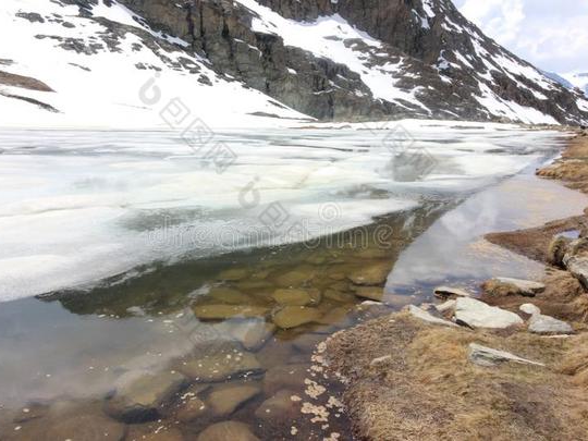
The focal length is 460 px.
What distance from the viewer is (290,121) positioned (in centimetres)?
7625

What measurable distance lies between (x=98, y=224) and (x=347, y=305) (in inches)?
201

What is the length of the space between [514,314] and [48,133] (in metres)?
36.0

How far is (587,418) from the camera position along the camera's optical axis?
3.29m

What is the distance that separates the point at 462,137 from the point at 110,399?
48.4 metres

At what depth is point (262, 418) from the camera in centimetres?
367

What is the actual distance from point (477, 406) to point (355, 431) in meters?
0.94

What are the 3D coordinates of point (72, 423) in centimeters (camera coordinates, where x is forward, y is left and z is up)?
(353, 172, -157)

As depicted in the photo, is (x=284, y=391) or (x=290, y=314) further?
(x=290, y=314)

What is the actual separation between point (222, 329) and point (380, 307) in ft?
6.67

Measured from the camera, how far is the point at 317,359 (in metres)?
4.56

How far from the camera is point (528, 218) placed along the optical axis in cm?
1104

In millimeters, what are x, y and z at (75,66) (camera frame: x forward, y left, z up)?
(76975, 36864, 25915)

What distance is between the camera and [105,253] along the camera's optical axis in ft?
23.4

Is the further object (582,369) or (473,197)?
(473,197)

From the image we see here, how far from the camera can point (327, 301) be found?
604cm

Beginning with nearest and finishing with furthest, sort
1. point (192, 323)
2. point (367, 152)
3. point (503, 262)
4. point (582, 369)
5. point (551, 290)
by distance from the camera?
point (582, 369) → point (192, 323) → point (551, 290) → point (503, 262) → point (367, 152)

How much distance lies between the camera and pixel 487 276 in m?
7.07

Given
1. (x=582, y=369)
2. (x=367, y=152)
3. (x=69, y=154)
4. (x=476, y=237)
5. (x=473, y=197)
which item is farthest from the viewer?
(x=367, y=152)

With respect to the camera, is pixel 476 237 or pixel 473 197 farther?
pixel 473 197

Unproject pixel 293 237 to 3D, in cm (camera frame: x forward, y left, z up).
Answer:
(860, 1, -33)

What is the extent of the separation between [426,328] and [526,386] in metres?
1.27

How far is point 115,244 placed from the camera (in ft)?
24.6
